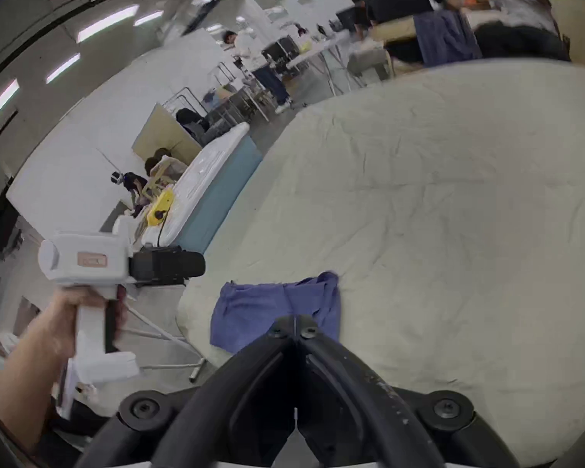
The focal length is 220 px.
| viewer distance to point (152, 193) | 249 centimetres |
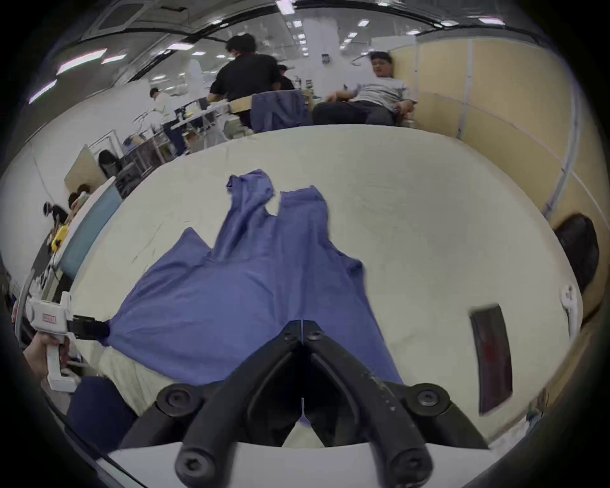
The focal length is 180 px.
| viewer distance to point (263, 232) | 34 centimetres |
